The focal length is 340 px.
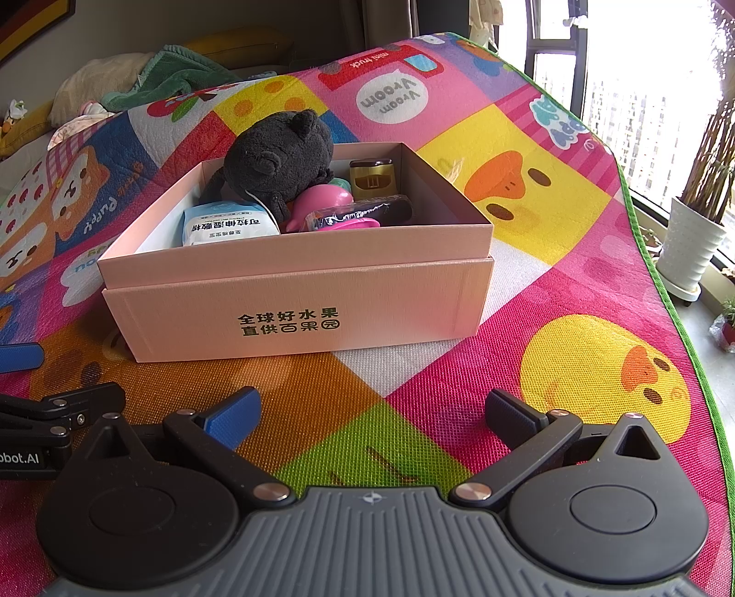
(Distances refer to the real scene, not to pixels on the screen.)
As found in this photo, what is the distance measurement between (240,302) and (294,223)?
105mm

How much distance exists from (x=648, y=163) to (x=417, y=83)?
2.207 m

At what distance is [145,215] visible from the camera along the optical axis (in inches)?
6.76

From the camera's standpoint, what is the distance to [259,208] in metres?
0.230

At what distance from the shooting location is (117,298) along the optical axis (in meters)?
0.139

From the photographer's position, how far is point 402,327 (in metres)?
0.174

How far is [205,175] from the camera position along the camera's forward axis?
0.273 meters

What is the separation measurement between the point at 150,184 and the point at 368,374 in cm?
37.1

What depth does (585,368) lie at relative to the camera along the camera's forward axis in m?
0.170

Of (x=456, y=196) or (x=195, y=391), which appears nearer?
(x=195, y=391)

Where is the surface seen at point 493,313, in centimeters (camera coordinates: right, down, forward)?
(7.8, 0.3, 20.9)

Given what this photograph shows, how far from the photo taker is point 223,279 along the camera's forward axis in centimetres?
14.6

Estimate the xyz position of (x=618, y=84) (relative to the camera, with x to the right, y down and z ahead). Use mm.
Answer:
(1698, -1553, 1499)

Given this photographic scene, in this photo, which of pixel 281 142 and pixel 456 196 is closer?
pixel 456 196

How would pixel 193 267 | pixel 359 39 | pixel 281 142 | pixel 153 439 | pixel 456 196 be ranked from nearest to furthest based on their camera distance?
pixel 153 439 < pixel 193 267 < pixel 456 196 < pixel 281 142 < pixel 359 39

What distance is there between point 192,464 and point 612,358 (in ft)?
0.725

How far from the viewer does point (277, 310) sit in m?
0.159

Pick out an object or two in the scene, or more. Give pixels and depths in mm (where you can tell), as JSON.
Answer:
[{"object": "colourful play mat", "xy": [574, 276], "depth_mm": 248}, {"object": "pink cardboard box", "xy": [293, 312], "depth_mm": 161}, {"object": "white wipes pack", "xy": [225, 224], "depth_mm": 211}, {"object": "black plush toy", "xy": [280, 161], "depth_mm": 216}, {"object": "pink round toy", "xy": [326, 200], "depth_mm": 242}, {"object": "dark pouch", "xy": [367, 211]}]
